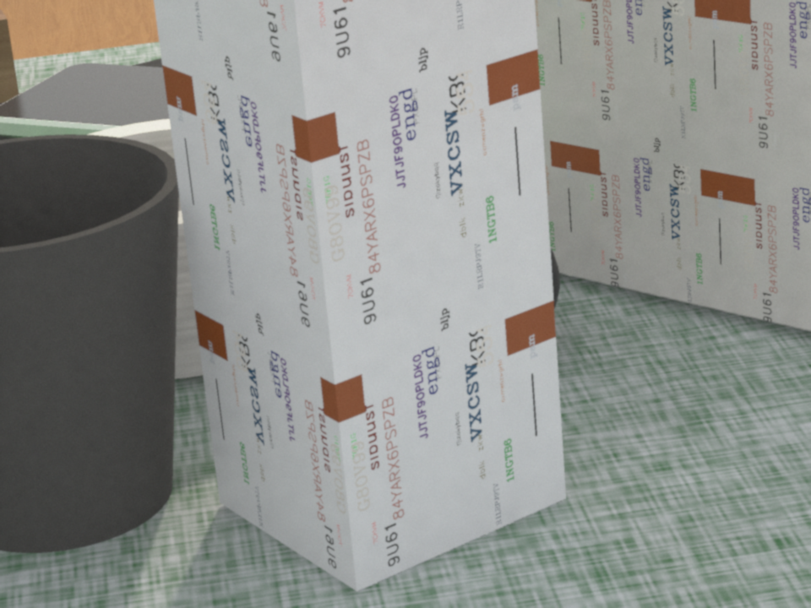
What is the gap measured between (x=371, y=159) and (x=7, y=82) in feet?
1.446

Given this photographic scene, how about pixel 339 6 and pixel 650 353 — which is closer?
pixel 339 6

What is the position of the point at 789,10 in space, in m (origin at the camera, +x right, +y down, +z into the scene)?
(0.105, -0.081, 0.627)

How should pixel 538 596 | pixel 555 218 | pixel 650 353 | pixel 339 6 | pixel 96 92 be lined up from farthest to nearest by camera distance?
pixel 96 92, pixel 555 218, pixel 650 353, pixel 538 596, pixel 339 6

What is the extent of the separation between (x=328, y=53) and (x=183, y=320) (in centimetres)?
17.7

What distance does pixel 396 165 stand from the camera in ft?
1.714

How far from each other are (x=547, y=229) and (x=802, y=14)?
0.387 ft

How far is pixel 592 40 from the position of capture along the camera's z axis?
674 mm

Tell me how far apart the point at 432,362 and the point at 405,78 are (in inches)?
2.81

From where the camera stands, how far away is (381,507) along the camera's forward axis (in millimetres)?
549

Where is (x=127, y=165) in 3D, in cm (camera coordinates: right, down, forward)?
(-7.4, -3.7, 60.4)

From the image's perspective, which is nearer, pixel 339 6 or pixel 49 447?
pixel 339 6

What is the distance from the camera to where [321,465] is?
547 millimetres

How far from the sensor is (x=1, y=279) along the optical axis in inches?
21.31

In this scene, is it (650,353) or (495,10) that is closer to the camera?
(495,10)

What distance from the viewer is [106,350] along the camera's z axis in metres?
0.561

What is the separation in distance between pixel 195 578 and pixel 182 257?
121mm

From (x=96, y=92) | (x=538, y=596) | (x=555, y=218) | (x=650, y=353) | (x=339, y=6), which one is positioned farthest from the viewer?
(x=96, y=92)

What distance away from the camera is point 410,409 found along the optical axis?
0.546 metres

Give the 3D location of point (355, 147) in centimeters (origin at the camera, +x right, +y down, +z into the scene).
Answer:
(-1.1, -3.5, 51.4)

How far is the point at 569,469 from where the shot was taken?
1.975 feet

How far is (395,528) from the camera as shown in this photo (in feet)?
1.816

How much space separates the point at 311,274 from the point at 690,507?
12.3 centimetres
